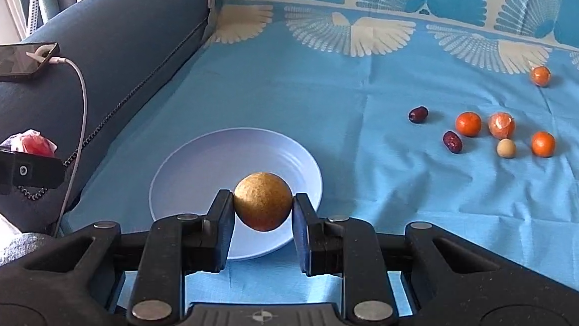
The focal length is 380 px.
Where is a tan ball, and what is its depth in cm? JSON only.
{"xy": [262, 201], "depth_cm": 13.3}
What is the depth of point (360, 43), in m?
0.690
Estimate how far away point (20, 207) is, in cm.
36.0
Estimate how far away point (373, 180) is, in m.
0.434
